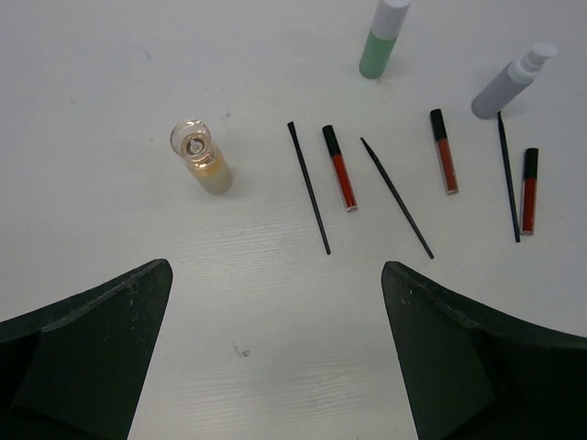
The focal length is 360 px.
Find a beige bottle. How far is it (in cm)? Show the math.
Pixel: (201, 157)
Opposite edges: (186, 166), (218, 149)
Size in pixels = √((218 − 186)² + (166 − 149)²) = 36 px
True size ≈ 3.2 cm
Depth = focal length × true size ÷ size in pixels = 360 × 3.2 ÷ 36 = 32.0 cm
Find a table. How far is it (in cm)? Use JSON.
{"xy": [92, 73], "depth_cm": 43.9}
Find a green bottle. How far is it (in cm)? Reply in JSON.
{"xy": [382, 47], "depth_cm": 38.2}
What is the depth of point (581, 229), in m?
0.403
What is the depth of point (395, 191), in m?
0.408
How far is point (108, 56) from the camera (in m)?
0.444
